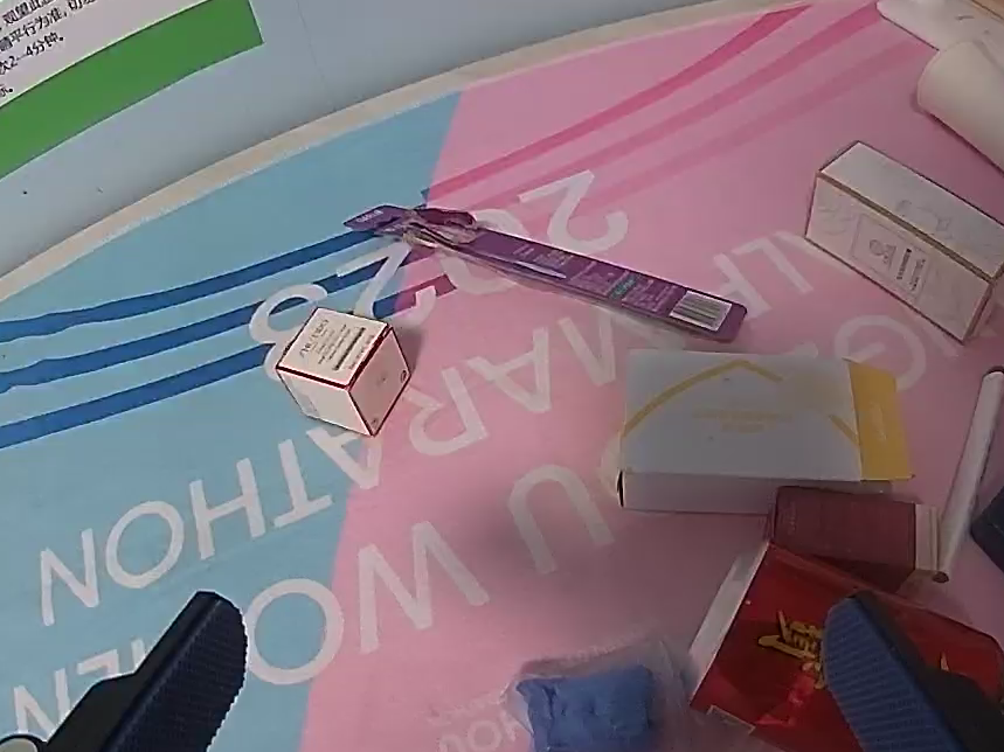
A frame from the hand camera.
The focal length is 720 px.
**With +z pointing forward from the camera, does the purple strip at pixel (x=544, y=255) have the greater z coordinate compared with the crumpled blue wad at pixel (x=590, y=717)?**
Yes.

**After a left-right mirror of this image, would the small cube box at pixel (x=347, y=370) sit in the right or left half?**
Right.

